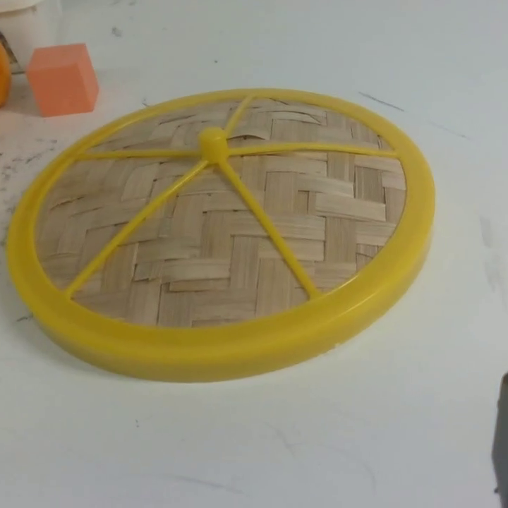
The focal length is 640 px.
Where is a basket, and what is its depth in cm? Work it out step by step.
Location: (217, 244)
Endpoints: (11, 275), (433, 196)
Size in the image = √((433 − 11)² + (275 − 196)²) = 429 px
Real size ≈ 21.1 cm
Distance from the camera = focal length × real size ÷ size in the image = 640 × 21.1 ÷ 429 = 31.5 cm
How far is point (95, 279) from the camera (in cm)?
29.6
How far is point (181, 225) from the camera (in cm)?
30.6
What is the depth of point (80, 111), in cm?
46.1
